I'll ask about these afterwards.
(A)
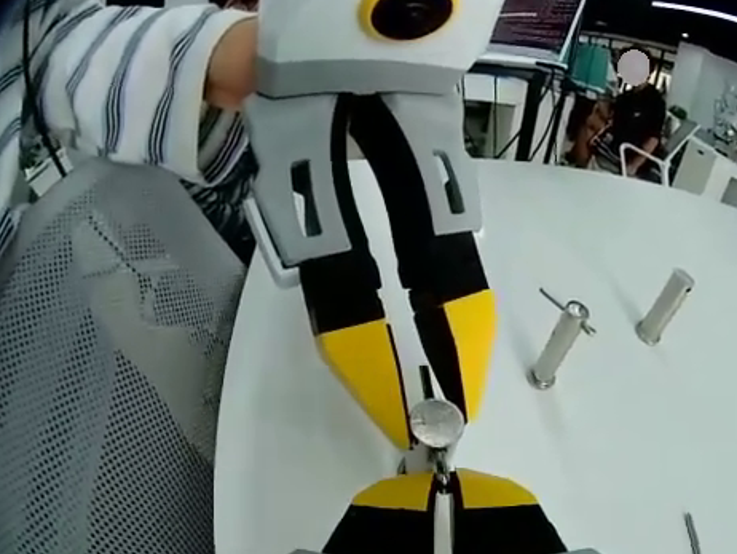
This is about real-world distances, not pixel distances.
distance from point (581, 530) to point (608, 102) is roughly 230.6 cm
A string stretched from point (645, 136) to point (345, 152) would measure 214.3 cm.
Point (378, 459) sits 15.5 cm from the camera.
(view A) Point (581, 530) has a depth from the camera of 10.8 cm.
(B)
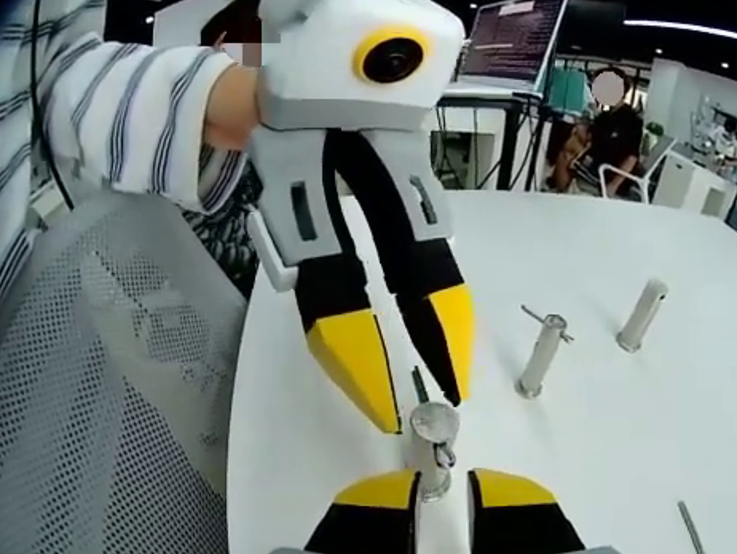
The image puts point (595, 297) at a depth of 28.1 cm.
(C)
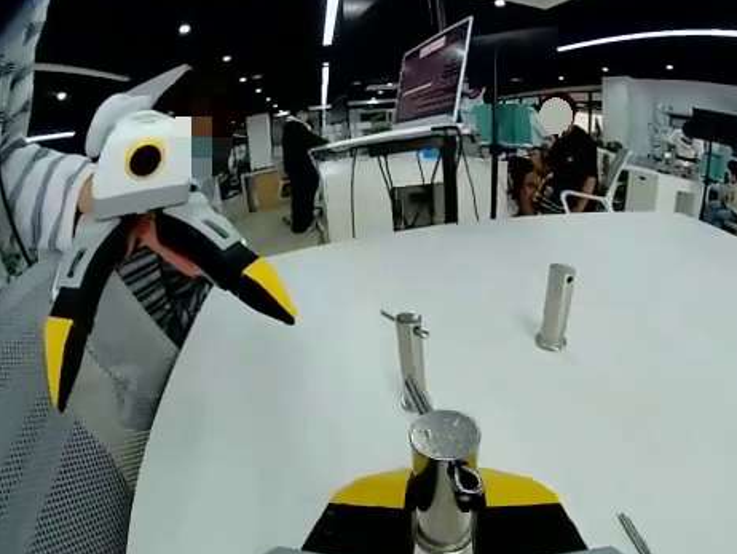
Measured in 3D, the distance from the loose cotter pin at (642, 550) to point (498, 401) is 12.7 cm.
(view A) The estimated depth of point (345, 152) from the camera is 11.6 cm.
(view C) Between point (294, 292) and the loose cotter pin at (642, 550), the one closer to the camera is the loose cotter pin at (642, 550).
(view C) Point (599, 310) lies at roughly 26.4 cm from the camera.
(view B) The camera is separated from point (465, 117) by 179.4 cm.
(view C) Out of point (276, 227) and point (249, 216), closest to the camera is point (276, 227).
